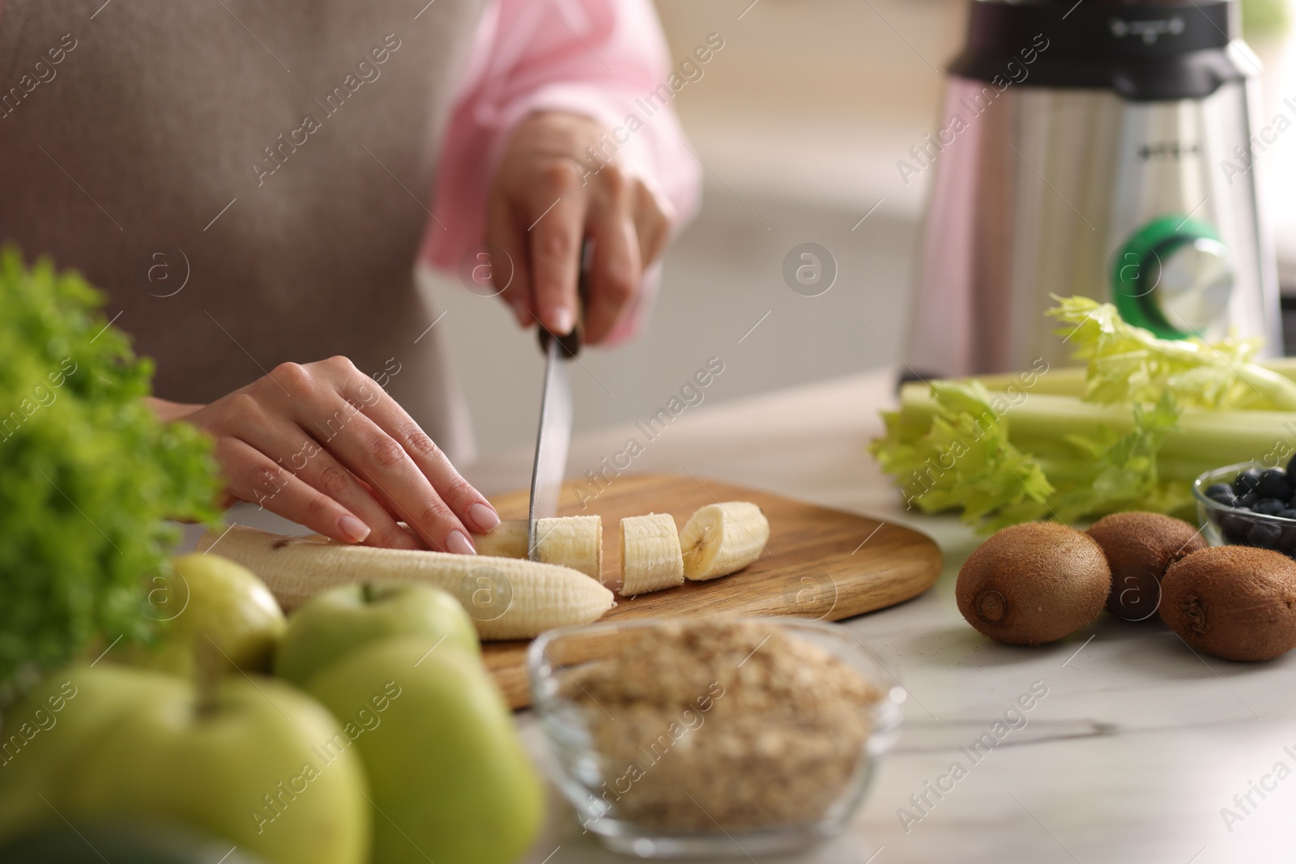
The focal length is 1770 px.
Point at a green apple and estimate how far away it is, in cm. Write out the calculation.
Position in the image: (368, 623)
Endpoints: (280, 641), (462, 608)
Span in the image = sqrt((462 - 280)**2 + (641 - 608)**2) = 185 px
Physical span ~ 6.0 cm
Depth = focal length * physical span / span in the image = 1770 * 6.0 / 185 = 57.4 cm
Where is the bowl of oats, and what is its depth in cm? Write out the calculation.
Position in the image: (712, 729)
Endpoints: (541, 725), (896, 734)
Span in the image = sqrt((896 - 541)**2 + (734 - 725)**2) = 355 px
Physical span ~ 11.2 cm
Depth = focal length * physical span / span in the image = 1770 * 11.2 / 355 = 55.8 cm
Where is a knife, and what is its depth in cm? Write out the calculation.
Position in the image: (555, 416)
Endpoints: (531, 559), (586, 240)
Span in the image = sqrt((586 - 531)**2 + (559 - 240)**2) = 324 px
Physical span ~ 15.7 cm
Depth = focal length * physical span / span in the image = 1770 * 15.7 / 324 = 85.8 cm
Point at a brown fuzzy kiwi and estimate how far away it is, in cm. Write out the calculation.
Position in the image: (1033, 583)
Endpoints: (957, 598), (1107, 568)
Span in the image = sqrt((1107 - 957)**2 + (598 - 568)**2) = 153 px
Physical span ~ 6.2 cm
Depth = focal length * physical span / span in the image = 1770 * 6.2 / 153 = 71.7 cm
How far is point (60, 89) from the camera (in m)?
0.906
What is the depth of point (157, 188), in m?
0.950
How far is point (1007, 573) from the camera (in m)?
0.708
